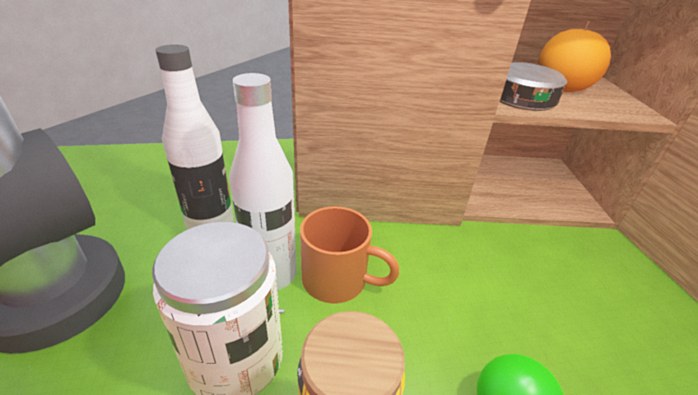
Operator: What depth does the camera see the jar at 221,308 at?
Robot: About 249 mm.
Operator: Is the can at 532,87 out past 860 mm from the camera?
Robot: No.
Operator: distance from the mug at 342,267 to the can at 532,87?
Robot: About 304 mm.
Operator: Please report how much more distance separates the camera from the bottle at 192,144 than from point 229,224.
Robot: About 92 mm.
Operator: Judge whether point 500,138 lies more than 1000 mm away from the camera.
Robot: No.
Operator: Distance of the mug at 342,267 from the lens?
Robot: About 381 mm.
